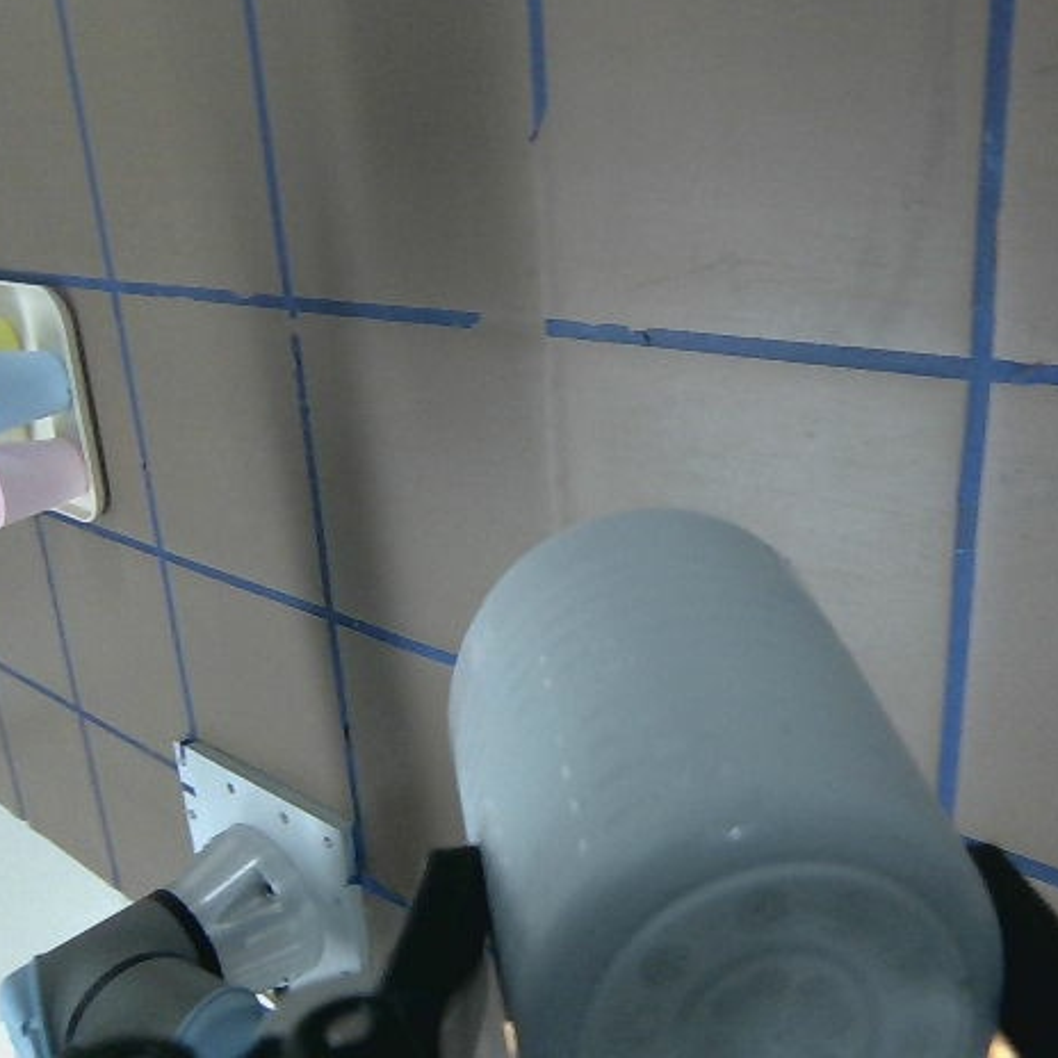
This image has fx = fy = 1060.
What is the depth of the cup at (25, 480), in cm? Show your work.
Physical size ≈ 6.6 cm
Edge pixels: (22, 443), (28, 516)
Size in pixels = √((28 − 22)² + (516 − 443)²) = 73 px
Depth = focal length × physical size ÷ size in pixels = 1060 × 6.6 ÷ 73 = 95.8 cm
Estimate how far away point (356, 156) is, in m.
0.661
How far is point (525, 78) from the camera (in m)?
0.567
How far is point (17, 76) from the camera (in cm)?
87.7
